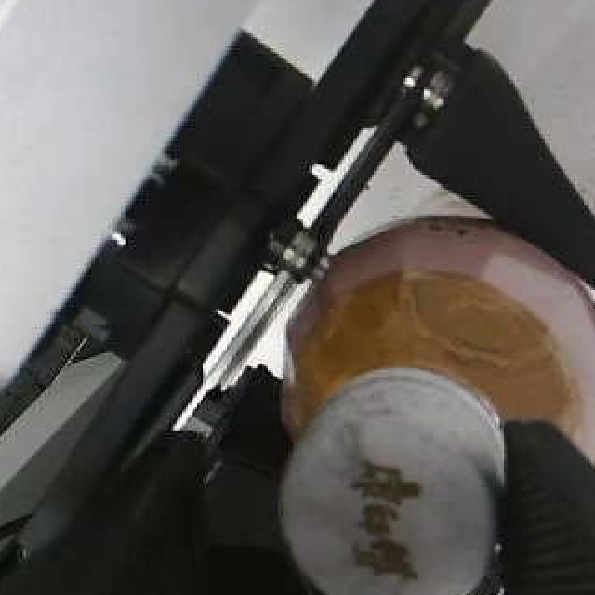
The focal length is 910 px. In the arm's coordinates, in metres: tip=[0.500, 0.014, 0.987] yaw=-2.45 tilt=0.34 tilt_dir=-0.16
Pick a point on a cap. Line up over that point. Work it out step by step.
Cap: at (391, 515)
Going straight down, the gripper lands at: (354, 494)
Gap right in the image ~ 0.005 m
Gap up in the image ~ -0.002 m
Image right, in the arm's axes = (cos(yaw), sin(yaw)) = (cos(-2.45), sin(-2.45)) = (-0.770, -0.638)
Image up, in the arm's axes = (-sin(yaw), cos(yaw)) = (0.638, -0.770)
Move = gap right * image right + gap up * image up = 0.005 * (-0.770, -0.638) + (-0.002) * (0.638, -0.770) = (-0.005, -0.002) m
New position = tip + move = (0.500, 0.014) + (-0.005, -0.002) = (0.495, 0.012) m
Length of the move = sqrt((-0.005)**2 + (-0.002)**2) = 0.005 m
Already lined up (within 0.02 m)? 0.005 < 0.02, so yes
